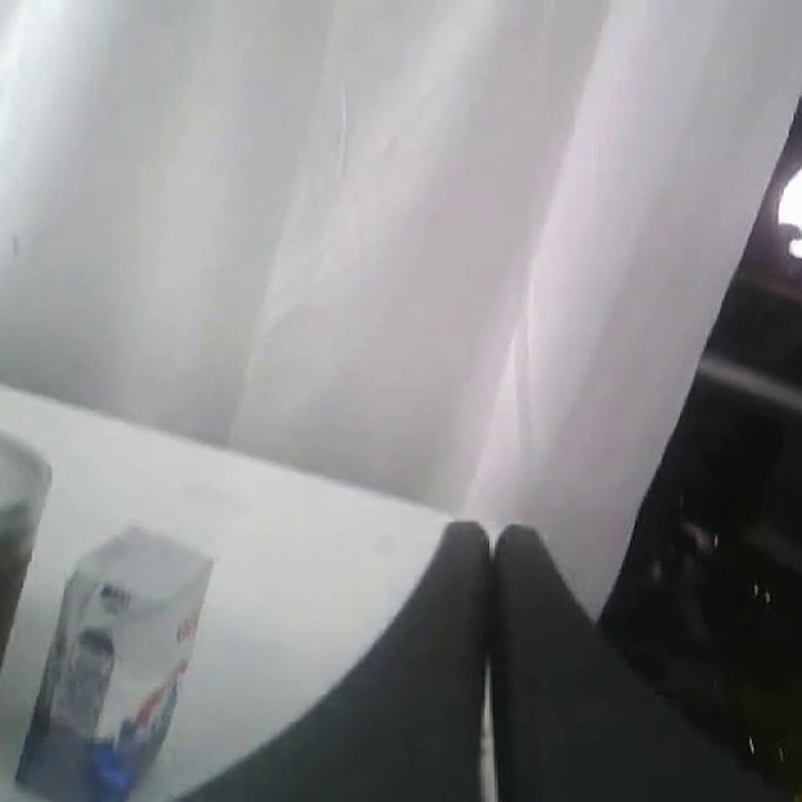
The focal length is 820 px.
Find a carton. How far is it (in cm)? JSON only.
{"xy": [116, 660], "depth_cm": 34.4}
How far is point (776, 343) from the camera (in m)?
1.161
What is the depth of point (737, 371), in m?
1.165
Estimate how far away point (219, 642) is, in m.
0.499
